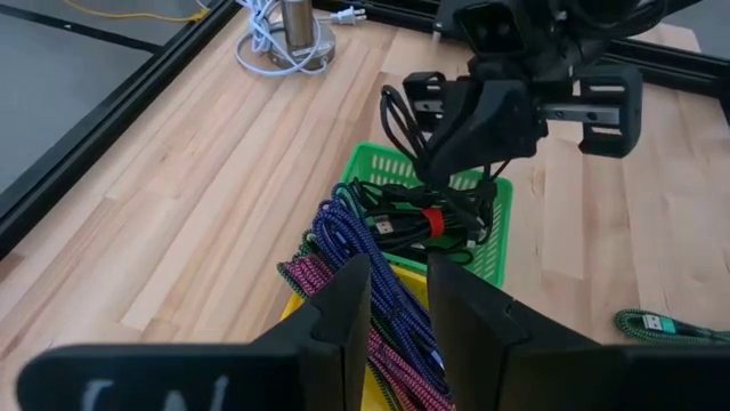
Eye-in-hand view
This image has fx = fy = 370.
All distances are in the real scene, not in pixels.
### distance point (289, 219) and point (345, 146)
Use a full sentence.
The vector from point (289, 219) to point (345, 146) has a length of 11.4 cm.

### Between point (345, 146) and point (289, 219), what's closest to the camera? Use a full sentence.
In the comparison between point (345, 146) and point (289, 219), the closer to the camera is point (289, 219).

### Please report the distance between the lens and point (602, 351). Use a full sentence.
The distance between the lens and point (602, 351) is 3.9 cm.

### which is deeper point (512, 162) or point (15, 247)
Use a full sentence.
For point (512, 162) versus point (15, 247), the deeper object is point (512, 162).

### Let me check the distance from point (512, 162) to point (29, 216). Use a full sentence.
The 3D distance between point (512, 162) and point (29, 216) comes to 50.0 cm.

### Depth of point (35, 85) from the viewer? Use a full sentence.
Relative to the camera, point (35, 85) sits at a depth of 165.1 cm.

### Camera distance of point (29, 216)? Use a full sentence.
The z-distance from the camera to point (29, 216) is 34.3 cm.

